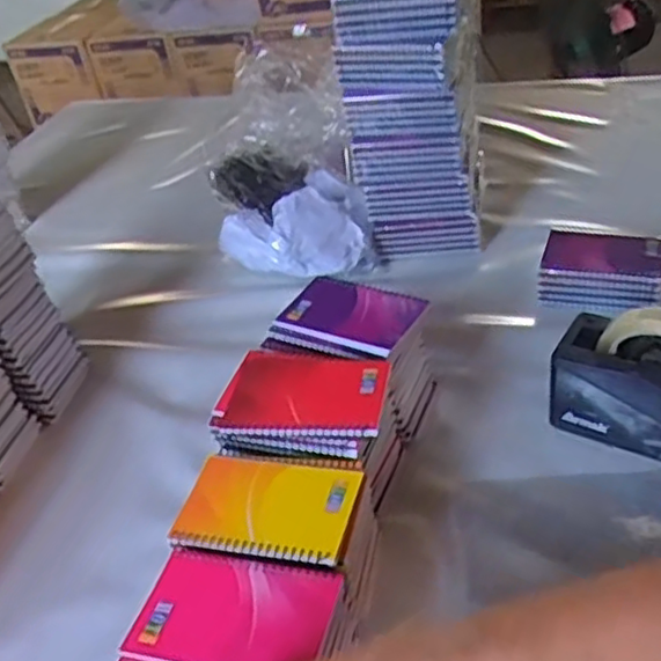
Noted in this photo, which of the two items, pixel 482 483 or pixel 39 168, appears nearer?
pixel 482 483

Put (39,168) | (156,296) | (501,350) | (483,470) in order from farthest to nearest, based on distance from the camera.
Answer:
(39,168) → (156,296) → (501,350) → (483,470)

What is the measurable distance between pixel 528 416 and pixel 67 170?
1.054 meters

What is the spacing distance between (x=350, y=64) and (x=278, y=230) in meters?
0.207

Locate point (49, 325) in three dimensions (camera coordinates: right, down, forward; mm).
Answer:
(-301, -5, 810)

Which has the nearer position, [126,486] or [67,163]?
[126,486]

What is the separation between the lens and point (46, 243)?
108.1 cm

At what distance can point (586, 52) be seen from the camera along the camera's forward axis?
74.58 inches

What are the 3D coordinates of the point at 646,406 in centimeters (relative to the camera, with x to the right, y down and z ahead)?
(26.8, 6.5, 61.3)

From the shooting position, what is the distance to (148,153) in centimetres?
142.7

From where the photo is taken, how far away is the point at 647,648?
0.343 metres

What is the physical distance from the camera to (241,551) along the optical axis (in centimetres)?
52.8

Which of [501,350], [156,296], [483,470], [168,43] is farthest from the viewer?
[168,43]

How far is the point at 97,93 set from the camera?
87.75 inches

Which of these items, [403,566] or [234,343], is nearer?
[403,566]

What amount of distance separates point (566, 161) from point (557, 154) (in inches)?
1.07

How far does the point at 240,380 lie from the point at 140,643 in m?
0.228

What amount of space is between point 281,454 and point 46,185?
101.9 centimetres

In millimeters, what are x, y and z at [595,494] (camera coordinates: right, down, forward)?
(230, 143, 628)

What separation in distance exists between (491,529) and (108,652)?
12.57 inches

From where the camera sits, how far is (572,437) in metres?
0.679

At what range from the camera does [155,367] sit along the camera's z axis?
856 millimetres

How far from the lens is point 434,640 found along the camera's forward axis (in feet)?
1.207
